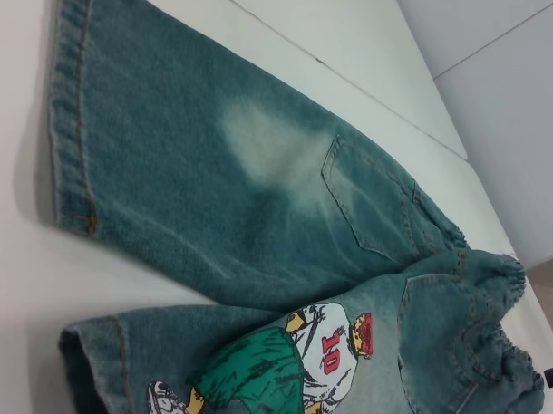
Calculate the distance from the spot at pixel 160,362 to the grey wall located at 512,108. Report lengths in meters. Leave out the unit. 0.871
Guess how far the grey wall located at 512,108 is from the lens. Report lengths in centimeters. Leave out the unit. 94.0
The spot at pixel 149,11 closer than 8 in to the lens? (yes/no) No
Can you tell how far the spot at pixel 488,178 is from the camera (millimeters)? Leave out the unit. 946
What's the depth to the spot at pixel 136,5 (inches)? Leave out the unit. 13.3
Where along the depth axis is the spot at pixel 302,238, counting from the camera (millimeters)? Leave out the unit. 374
